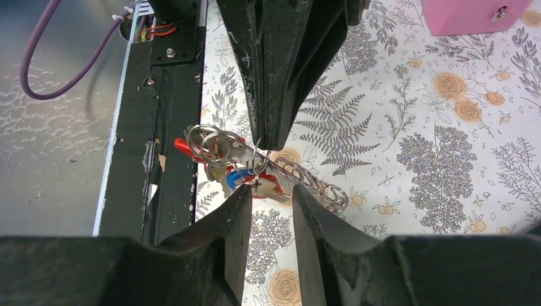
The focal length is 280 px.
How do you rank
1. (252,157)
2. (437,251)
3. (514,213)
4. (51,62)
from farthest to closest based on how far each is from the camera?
(51,62)
(514,213)
(252,157)
(437,251)

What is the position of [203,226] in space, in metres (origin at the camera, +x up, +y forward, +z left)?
(-0.023, 0.089, 0.022)

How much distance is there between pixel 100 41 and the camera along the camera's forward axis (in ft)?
1.494

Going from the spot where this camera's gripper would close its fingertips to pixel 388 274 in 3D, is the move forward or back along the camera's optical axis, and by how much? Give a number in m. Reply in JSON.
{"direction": "back", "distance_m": 0.115}

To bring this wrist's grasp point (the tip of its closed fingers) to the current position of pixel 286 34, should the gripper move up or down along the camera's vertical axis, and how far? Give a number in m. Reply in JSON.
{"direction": "up", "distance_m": 0.067}

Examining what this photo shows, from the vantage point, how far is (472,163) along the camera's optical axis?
12.67 inches

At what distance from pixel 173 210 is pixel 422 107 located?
34.1 centimetres

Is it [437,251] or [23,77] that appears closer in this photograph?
[437,251]

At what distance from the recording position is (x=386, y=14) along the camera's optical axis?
0.407 m

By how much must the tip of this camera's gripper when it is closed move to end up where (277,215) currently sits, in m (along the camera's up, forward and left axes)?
(-0.053, 0.179, -0.006)

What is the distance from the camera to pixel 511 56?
1.186ft

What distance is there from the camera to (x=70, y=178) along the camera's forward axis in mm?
374

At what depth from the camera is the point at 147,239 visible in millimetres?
334

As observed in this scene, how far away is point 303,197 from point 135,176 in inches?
12.30

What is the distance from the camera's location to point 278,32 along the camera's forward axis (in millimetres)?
111

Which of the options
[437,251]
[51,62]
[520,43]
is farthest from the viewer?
[51,62]

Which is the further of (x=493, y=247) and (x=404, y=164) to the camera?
(x=404, y=164)

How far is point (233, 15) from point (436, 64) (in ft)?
1.166

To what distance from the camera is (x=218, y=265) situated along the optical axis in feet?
0.216

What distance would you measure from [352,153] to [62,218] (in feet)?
1.258

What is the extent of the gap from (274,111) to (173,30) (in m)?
0.380

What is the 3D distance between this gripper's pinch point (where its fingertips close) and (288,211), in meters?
0.186

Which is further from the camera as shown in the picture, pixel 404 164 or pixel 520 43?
pixel 520 43

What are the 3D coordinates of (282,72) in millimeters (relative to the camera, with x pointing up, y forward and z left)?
(37, 121, -4)

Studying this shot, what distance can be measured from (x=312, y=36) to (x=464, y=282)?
12.7 centimetres

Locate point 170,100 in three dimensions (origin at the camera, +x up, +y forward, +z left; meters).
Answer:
(0.081, 0.399, 0.148)

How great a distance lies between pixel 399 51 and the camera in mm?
383
